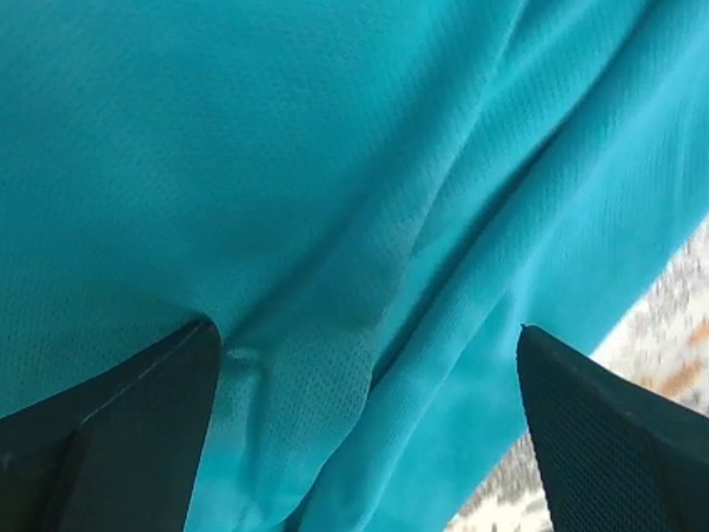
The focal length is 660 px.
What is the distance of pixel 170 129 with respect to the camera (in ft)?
0.377

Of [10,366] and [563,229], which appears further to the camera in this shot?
[563,229]

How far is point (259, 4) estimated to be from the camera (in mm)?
108

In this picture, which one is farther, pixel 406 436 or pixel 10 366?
pixel 406 436

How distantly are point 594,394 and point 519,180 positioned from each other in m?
0.075

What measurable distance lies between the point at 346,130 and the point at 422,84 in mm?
18

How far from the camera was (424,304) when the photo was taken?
0.170 meters

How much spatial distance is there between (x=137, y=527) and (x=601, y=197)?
0.142 metres

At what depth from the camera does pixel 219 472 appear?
7.08 inches

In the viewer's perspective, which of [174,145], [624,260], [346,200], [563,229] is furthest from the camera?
[624,260]

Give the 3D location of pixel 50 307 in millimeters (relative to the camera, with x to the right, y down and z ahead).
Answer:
(-59, 8, 127)

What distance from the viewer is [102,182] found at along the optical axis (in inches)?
4.53

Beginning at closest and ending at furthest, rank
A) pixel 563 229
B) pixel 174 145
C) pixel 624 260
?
pixel 174 145
pixel 563 229
pixel 624 260

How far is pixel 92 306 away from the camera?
0.130 meters

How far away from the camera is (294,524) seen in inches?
8.36

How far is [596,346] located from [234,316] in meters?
0.142

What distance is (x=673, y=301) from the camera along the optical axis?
10.10 inches

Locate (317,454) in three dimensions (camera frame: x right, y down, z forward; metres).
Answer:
(-0.010, 0.053, 0.183)

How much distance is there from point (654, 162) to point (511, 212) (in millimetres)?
55

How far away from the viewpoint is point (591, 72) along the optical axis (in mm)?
151

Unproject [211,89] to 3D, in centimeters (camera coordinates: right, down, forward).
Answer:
(-2.5, -3.1, 11.4)

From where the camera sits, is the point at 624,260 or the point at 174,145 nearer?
the point at 174,145

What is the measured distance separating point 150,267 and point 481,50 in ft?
0.259
